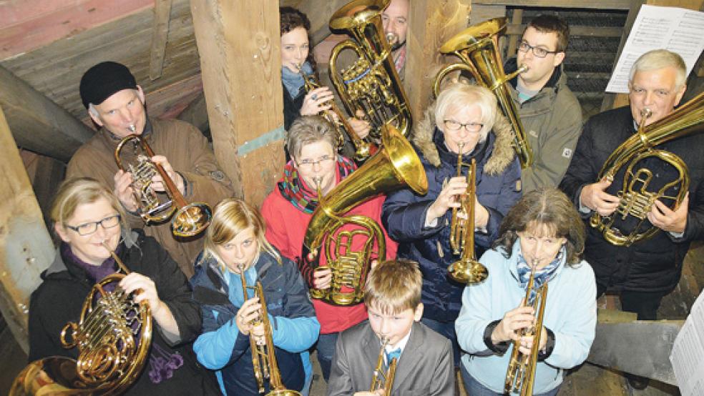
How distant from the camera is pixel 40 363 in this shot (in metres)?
2.40

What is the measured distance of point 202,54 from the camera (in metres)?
3.29

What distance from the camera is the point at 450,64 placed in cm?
396

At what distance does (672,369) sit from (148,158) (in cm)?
311

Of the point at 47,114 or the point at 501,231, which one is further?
the point at 47,114

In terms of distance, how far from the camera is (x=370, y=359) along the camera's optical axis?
2.92m

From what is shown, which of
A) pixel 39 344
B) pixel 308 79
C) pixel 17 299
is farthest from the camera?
pixel 308 79

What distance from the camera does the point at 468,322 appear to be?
311 centimetres

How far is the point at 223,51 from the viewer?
3.12 m

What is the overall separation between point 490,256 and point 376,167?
0.84 m

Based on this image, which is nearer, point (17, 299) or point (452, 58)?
point (17, 299)

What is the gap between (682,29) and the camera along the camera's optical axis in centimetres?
428

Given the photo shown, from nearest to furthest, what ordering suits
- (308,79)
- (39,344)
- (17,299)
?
(39,344) → (17,299) → (308,79)

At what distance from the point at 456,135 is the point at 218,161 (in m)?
1.60

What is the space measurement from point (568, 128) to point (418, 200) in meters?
1.26

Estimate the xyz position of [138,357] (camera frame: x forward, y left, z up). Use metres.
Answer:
(2.72, 1.07, -0.80)

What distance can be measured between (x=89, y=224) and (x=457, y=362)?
8.71ft

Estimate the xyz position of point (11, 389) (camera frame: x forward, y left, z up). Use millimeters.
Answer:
(2309, 1443, -812)

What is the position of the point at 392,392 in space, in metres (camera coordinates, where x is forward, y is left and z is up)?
(2.92, -0.22, -1.05)

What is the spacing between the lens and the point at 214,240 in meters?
3.00

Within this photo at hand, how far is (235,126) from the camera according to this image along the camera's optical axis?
338 cm

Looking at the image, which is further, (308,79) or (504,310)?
(308,79)

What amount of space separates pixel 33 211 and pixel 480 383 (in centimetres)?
293
